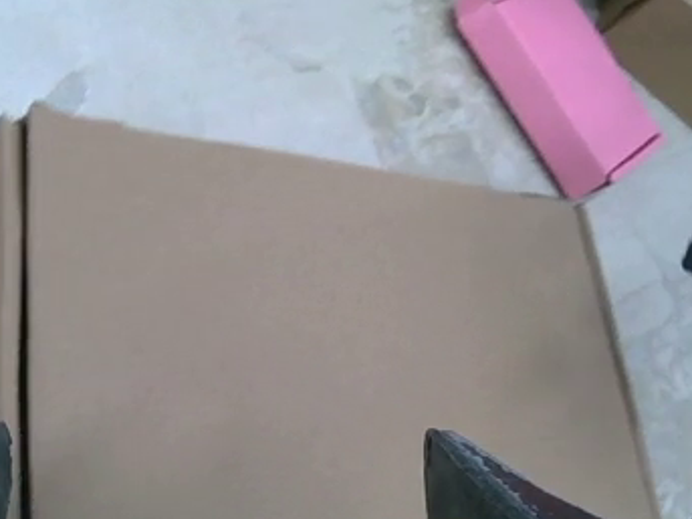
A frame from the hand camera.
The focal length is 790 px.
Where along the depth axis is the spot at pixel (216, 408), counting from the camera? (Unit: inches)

9.5 in

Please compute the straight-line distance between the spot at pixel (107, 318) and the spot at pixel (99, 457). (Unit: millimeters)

42 mm

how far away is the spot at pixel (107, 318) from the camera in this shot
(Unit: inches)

9.1 in

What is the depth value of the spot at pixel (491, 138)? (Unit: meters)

0.469 m

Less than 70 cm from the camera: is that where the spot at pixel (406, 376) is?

yep

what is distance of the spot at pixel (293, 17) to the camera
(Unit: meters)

0.416 m

